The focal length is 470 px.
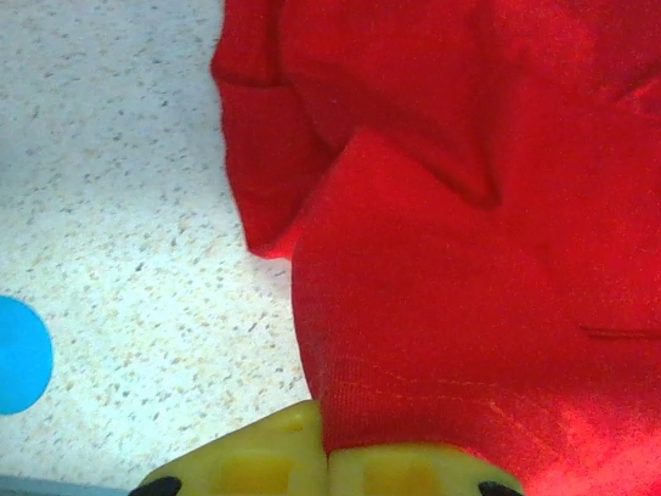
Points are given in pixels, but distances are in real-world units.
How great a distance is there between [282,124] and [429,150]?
79 millimetres

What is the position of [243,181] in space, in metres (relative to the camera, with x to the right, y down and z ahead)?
(-0.048, -0.036, 0.260)

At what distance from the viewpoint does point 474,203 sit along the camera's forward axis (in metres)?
0.241

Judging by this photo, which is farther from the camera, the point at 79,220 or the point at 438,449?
the point at 79,220

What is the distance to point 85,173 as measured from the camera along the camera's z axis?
286mm

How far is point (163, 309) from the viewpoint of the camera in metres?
0.278

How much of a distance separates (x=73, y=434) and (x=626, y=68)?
0.370 meters

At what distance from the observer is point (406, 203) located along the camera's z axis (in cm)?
22.2

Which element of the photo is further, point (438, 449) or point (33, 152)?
point (33, 152)

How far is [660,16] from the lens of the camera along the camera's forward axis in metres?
0.233

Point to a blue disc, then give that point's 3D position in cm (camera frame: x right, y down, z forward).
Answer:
(0,354), at (-20.8, 6.7, 29.1)

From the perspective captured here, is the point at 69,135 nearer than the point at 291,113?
No

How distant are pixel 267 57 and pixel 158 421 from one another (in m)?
0.220

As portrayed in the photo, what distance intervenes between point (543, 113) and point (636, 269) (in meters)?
0.090

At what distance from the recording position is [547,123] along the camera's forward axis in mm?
240

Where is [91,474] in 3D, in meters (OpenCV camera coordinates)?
(-0.148, 0.140, 0.285)

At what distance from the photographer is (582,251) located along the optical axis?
238 millimetres

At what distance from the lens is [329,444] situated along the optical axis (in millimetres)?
72

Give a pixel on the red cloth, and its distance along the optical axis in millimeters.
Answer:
[492,232], 235 millimeters
